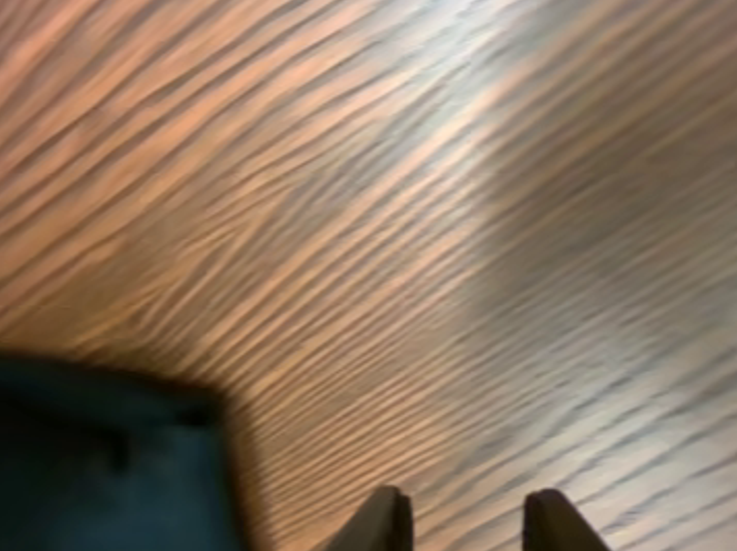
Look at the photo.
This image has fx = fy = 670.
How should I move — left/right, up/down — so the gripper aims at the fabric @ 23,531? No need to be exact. 16 centimeters left; 11 centimeters down.
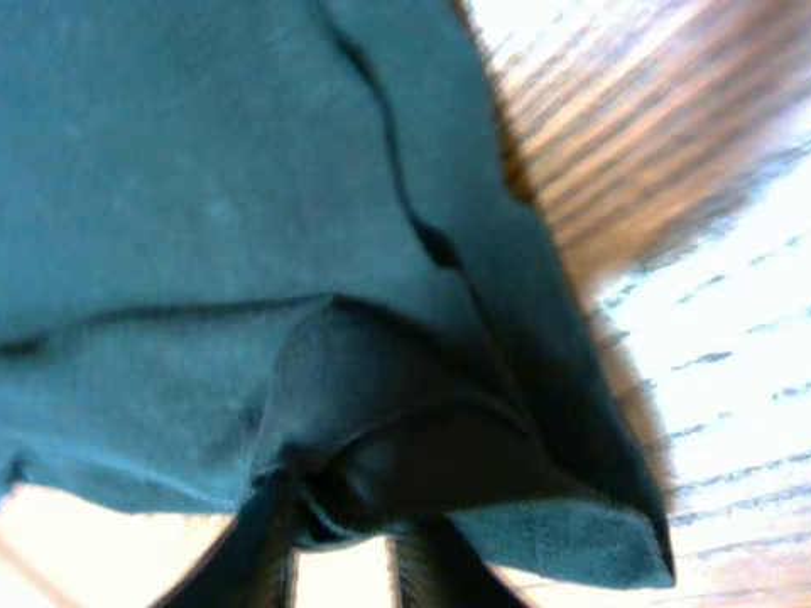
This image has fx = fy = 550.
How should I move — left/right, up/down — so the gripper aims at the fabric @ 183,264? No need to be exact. 3 centimeters left; 3 centimeters up.
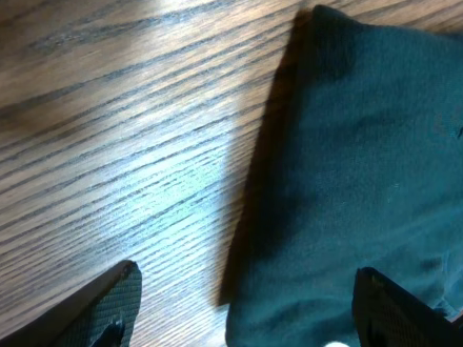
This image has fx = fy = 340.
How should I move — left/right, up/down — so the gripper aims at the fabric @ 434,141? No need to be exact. 8 centimeters right; 1 centimeter up.
